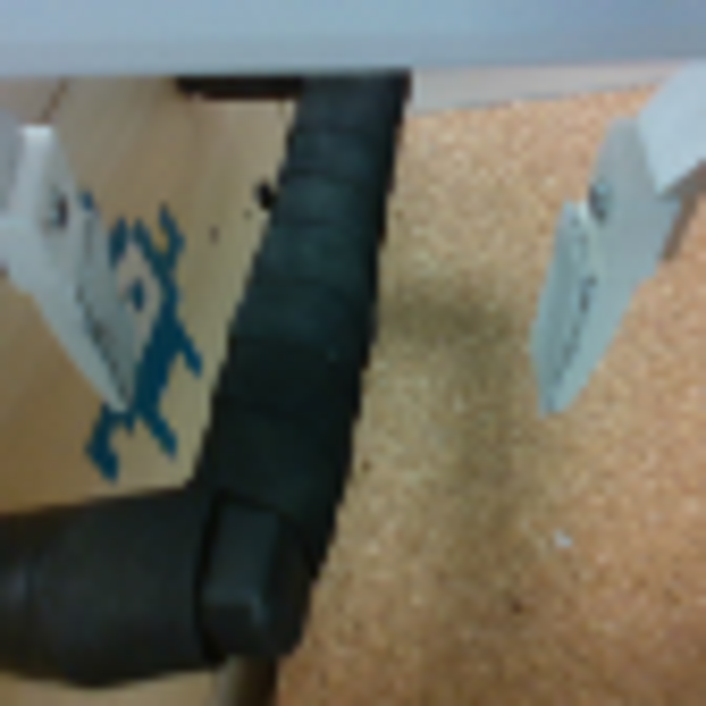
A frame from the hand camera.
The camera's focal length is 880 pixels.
Prompt: So how far away from us is the spot at pixel [466, 533] in this picture?
Response: 316 millimetres.

Prompt: distance from camera to the spot at pixel [315, 365]?
Response: 175 millimetres.

Prompt: distance from camera to the spot at pixel [348, 676]?
Response: 289 millimetres.

Prompt: At what distance from the camera does the spot at pixel [466, 239] appear?
Response: 408 millimetres.

Prompt: Identify the one closer to the camera: the spot at pixel [138, 500] or the spot at pixel [642, 96].
Response: The spot at pixel [138, 500].

Prompt: Is the separation between the spot at pixel [416, 474] and the camera under 800 millimetres? True or false?
Response: True.

